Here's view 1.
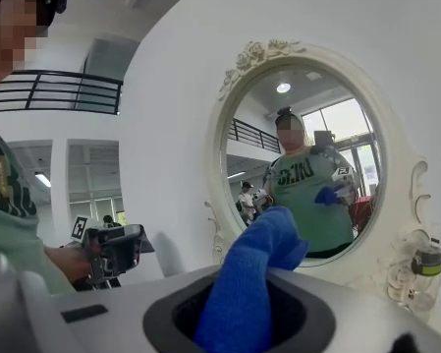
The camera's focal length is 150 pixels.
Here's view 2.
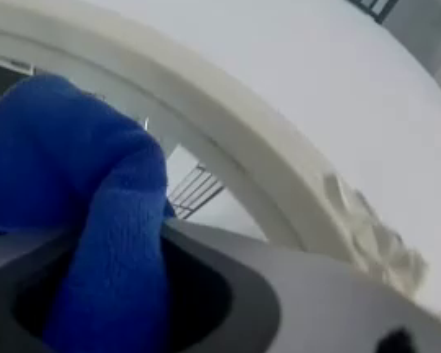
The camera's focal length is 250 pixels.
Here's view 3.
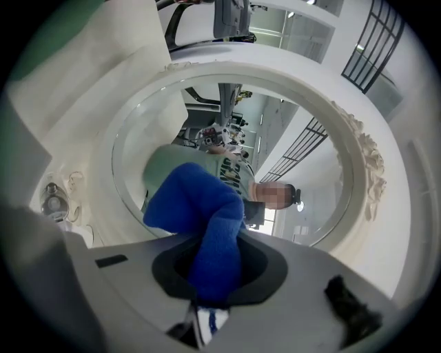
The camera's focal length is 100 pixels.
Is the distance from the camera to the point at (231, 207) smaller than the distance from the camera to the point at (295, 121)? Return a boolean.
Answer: true
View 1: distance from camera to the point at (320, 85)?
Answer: approx. 296 millimeters
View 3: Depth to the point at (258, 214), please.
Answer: approx. 481 millimeters
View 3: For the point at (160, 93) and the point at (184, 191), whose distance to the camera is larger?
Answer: the point at (160, 93)
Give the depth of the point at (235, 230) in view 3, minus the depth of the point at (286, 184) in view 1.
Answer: -288 millimeters
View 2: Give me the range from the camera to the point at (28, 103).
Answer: approx. 82 millimeters
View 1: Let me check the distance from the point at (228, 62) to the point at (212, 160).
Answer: approx. 387 millimeters
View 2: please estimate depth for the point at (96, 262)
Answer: approx. 76 millimeters
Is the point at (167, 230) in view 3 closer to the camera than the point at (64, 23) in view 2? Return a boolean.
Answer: true
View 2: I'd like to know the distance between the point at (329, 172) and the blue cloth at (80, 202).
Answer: approx. 176 millimeters
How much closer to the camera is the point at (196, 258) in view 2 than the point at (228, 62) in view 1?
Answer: 422 millimeters
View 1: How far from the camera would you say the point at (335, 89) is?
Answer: approx. 270 millimeters
